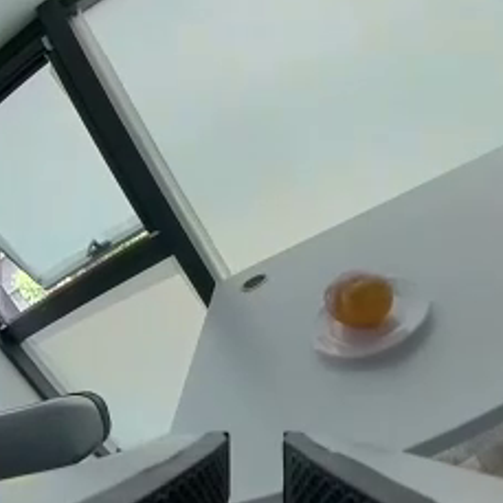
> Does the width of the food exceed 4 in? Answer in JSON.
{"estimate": false}
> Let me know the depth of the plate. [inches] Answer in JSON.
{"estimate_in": 15.0}
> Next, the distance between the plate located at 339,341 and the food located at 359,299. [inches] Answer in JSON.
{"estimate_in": 2.5}
